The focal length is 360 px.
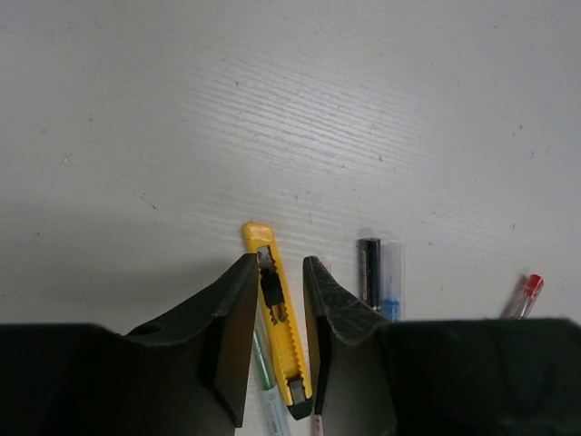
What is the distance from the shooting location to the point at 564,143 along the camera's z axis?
21.9cm

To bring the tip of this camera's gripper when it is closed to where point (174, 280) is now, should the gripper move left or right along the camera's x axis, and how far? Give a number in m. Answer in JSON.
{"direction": "left", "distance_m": 0.049}

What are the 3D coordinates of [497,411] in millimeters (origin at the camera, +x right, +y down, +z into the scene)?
(17, 16, 30)

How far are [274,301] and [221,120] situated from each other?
0.088m

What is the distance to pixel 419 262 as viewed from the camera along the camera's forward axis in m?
0.199

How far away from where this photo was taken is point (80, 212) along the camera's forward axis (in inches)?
5.88

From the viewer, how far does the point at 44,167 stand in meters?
0.144

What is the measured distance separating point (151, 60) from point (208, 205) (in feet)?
0.218

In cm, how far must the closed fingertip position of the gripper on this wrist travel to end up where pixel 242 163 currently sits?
5.0

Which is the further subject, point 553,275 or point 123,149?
point 553,275

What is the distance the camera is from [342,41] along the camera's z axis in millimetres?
173

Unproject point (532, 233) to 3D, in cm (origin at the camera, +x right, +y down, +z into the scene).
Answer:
(14.9, 0.7, 21.9)

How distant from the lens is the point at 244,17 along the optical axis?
0.159 m

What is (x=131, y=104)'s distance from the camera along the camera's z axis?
0.493ft

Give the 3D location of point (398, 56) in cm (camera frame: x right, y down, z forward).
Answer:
(5.4, -8.6, 18.2)

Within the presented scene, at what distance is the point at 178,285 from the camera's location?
0.164m

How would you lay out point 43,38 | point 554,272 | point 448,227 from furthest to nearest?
point 554,272 → point 448,227 → point 43,38

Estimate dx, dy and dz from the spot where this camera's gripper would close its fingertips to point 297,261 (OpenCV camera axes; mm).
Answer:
(8, 3, 29)

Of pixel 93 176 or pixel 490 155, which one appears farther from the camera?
pixel 490 155

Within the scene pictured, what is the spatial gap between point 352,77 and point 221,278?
12.1 cm

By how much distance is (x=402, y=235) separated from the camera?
0.635ft

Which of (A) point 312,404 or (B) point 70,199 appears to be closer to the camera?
(B) point 70,199

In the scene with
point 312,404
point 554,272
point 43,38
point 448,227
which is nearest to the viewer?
point 43,38

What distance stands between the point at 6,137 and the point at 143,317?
92 millimetres

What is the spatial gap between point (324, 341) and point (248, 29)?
5.91 inches

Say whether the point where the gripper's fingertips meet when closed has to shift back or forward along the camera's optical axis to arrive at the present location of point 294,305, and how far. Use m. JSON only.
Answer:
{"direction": "forward", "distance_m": 0.031}
